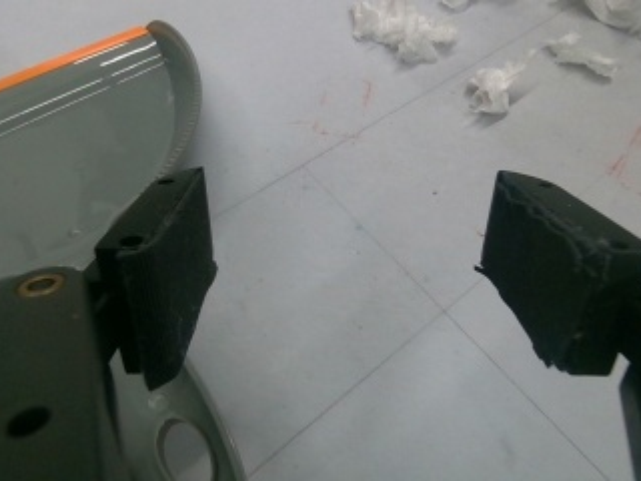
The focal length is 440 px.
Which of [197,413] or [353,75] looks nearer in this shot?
[197,413]

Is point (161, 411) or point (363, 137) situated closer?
point (161, 411)

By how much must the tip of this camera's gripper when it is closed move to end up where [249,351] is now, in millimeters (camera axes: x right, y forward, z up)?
(-32, 56, -46)

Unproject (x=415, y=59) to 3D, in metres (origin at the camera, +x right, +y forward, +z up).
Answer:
(0.054, 0.247, 0.104)

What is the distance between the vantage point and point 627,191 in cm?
20.1

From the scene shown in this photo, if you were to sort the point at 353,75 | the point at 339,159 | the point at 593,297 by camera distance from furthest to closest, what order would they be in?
the point at 353,75, the point at 339,159, the point at 593,297

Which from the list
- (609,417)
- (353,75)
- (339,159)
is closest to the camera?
(609,417)

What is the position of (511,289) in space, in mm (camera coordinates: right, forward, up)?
(44, 99, -11)

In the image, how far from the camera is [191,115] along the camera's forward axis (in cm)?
18.5

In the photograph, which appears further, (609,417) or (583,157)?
(583,157)

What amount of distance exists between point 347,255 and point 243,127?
89 mm

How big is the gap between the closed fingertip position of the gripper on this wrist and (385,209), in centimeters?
9.2

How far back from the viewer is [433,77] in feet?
0.786

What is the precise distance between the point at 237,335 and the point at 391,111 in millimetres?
138

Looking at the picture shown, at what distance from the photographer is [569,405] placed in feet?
0.505

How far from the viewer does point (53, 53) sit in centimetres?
24.8

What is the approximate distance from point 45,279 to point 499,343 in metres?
0.150

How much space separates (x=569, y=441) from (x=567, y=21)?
24.6 centimetres

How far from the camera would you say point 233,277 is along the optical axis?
0.179 metres

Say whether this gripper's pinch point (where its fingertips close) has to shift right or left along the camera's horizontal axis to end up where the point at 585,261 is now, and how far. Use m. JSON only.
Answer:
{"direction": "right", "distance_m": 0.042}

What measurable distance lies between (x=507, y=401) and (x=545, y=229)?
93 millimetres

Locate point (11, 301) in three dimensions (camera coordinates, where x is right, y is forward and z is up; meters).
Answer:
(-0.050, 0.070, -0.010)

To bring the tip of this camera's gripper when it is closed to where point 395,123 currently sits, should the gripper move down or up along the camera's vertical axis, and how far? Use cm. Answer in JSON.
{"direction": "up", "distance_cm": 5.5}

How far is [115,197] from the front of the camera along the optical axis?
0.646 feet

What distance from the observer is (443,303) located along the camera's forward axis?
6.82 inches

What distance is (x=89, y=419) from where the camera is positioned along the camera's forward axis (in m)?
0.052

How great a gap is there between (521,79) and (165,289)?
234 millimetres
